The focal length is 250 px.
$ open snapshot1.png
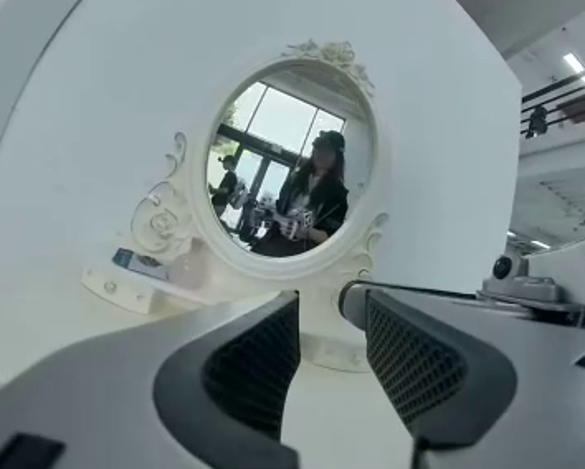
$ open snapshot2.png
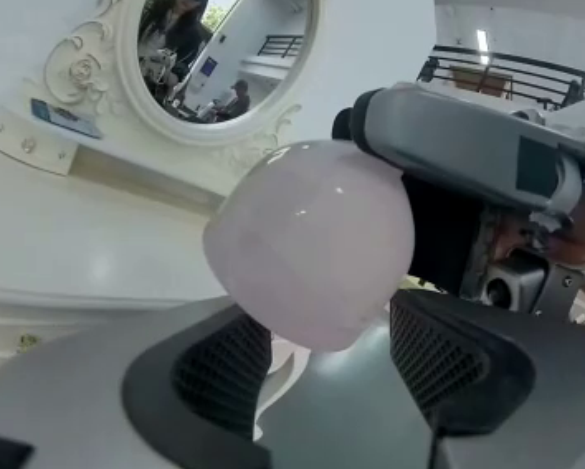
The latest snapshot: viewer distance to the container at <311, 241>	77 mm.
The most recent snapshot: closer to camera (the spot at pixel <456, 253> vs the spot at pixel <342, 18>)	The spot at pixel <456, 253>.
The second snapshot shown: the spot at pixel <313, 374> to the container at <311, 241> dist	933 mm.
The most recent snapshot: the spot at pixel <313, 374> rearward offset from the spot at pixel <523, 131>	812 mm.
